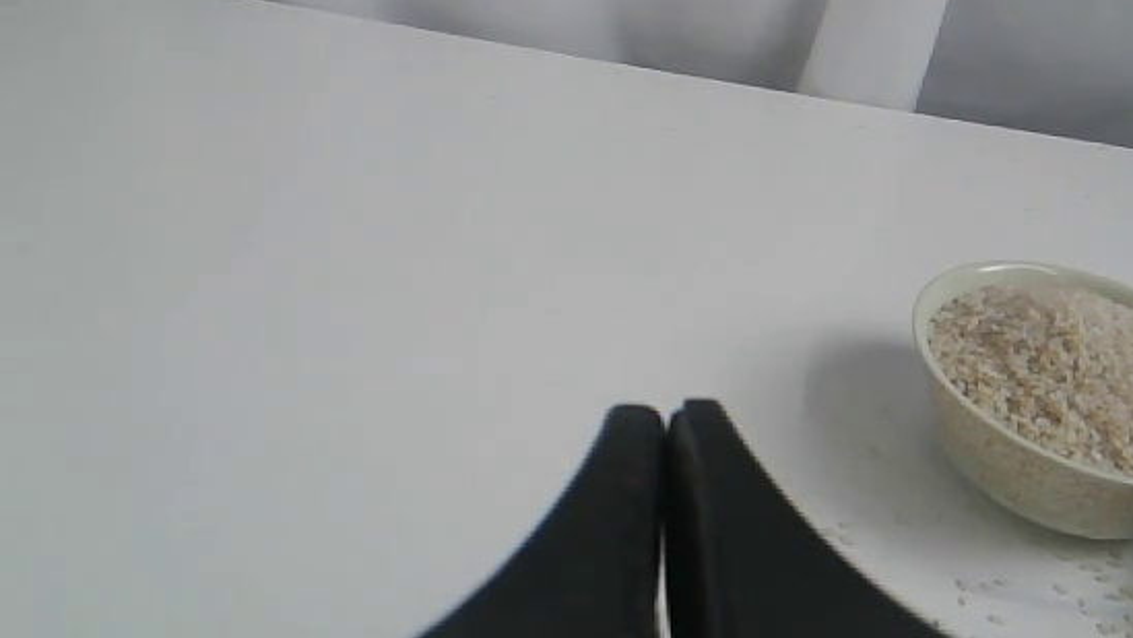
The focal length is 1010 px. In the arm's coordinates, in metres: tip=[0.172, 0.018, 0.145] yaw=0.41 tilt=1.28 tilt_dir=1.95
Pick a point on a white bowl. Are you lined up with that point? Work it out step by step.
White bowl: at (1032, 490)
Going straight down, the gripper lands: below the picture
Gap right in the picture ~ 0.147 m
Gap up in the picture ~ 0.149 m
Picture right, in the arm's axes = (cos(yaw), sin(yaw)) = (cos(0.41), sin(0.41)) = (0.917, 0.399)
Picture up, in the arm's axes = (-sin(yaw), cos(yaw)) = (-0.399, 0.917)
Move = gap right * picture right + gap up * picture up = 0.147 * (0.917, 0.399) + 0.149 * (-0.399, 0.917) = (0.075, 0.195) m
Target = tip + move = (0.172, 0.018) + (0.075, 0.195) = (0.247, 0.213) m
Distance to move = sqrt(0.075**2 + 0.195**2) = 0.209 m
Lined up (within 0.02 m)? 0.209 >= 0.02, so no
